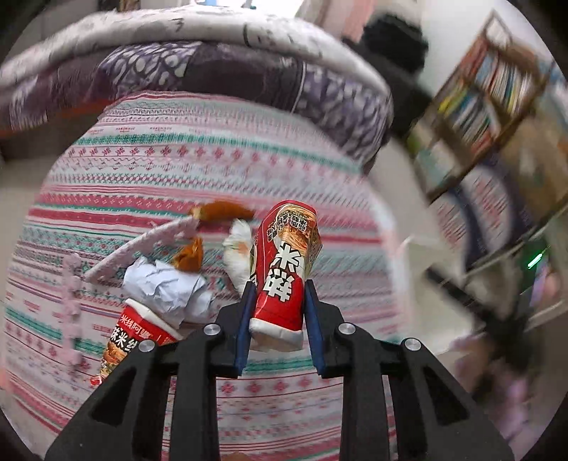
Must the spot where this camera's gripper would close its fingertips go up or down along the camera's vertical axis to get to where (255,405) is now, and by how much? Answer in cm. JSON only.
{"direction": "down", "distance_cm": 14.6}

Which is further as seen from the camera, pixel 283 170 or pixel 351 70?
pixel 351 70

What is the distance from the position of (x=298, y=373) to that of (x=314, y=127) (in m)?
0.46

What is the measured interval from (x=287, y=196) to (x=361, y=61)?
607 millimetres

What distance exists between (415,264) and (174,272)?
0.44m

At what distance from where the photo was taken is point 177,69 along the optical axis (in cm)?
34.3

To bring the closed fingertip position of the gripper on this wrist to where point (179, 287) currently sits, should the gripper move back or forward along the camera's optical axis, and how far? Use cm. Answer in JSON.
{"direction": "forward", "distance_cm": 4.6}

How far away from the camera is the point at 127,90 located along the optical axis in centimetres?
33.8

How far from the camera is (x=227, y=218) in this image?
10.44 inches

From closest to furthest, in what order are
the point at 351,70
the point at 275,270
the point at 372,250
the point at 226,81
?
the point at 275,270, the point at 372,250, the point at 226,81, the point at 351,70

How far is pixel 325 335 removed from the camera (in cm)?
7.7

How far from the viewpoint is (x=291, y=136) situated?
381mm

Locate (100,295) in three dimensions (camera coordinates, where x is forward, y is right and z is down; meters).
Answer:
(0.178, -0.203, 0.068)

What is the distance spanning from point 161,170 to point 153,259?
13.4cm

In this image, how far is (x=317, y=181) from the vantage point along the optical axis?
34.3cm

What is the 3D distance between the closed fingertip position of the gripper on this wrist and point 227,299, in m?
0.12

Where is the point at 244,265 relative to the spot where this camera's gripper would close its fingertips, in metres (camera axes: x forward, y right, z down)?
(0.075, -0.033, -0.006)

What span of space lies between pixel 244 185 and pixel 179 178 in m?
0.10

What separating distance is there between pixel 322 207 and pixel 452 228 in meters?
0.83

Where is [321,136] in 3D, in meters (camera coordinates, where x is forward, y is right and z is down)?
(0.427, 0.088, -0.210)

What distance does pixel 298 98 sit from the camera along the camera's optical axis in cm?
43.1

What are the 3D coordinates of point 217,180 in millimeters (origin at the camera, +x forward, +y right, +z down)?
(294, -88, -77)

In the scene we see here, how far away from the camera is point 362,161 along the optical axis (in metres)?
0.52

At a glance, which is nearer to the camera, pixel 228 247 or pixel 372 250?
pixel 228 247

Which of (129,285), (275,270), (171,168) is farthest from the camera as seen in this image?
(171,168)

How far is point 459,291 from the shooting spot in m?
0.14
